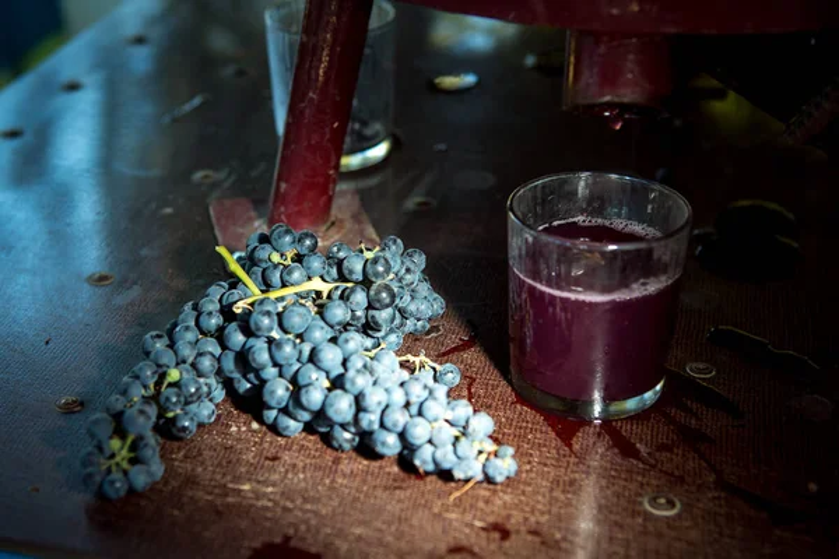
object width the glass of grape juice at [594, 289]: 3 inches
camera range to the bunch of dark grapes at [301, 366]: 24 inches
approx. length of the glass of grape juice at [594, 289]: 4 inches
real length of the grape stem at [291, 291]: 2 inches
